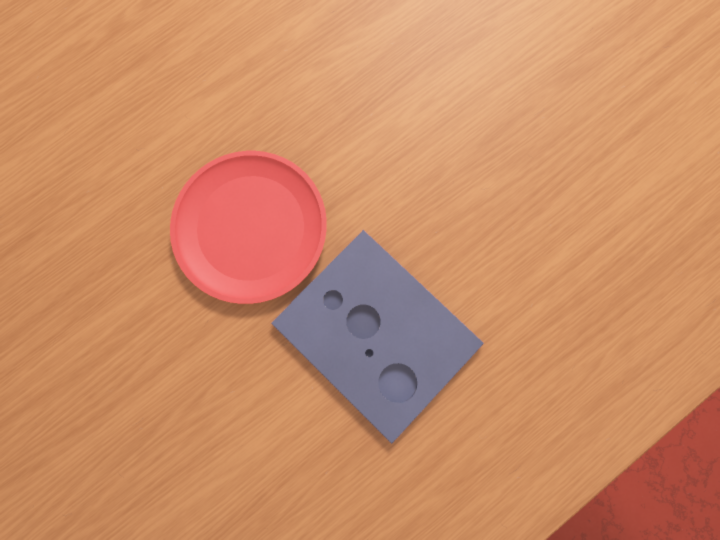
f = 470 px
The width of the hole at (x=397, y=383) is 0.033 m.
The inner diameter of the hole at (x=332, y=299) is 0.017 m.
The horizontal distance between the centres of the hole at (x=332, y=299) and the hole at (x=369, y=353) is 0.055 m.
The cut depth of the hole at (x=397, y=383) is 0.007 m.
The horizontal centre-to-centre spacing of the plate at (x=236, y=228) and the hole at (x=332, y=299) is 0.100 m.
